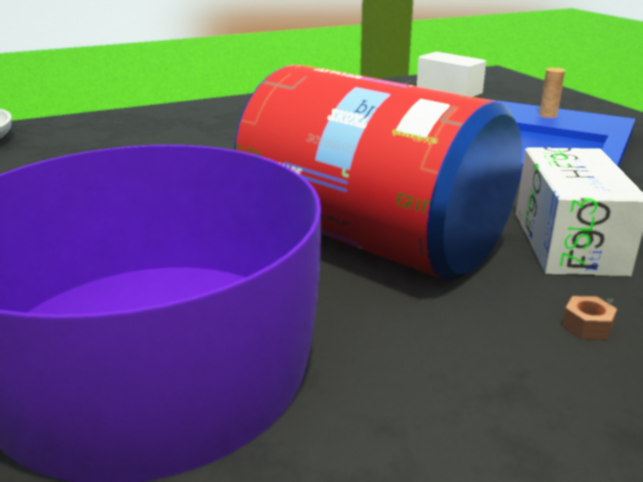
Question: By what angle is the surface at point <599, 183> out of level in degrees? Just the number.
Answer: 0

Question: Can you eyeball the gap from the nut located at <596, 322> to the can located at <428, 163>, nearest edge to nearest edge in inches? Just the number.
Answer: 1.6

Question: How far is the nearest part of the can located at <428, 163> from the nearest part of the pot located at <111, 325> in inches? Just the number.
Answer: 1.1

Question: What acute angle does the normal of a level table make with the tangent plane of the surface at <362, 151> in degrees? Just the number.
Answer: 32

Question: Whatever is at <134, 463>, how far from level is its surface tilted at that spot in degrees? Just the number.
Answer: 80

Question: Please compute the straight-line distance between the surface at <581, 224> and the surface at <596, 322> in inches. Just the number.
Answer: 1.9

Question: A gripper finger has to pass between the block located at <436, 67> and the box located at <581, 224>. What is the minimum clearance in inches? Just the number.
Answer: 8.6

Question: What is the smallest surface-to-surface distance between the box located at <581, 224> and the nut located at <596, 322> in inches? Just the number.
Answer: 1.2

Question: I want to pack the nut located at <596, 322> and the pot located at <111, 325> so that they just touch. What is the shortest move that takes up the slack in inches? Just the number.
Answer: 3.7

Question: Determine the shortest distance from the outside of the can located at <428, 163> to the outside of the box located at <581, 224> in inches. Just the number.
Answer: 0.4

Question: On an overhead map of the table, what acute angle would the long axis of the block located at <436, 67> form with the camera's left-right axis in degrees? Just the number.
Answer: 43

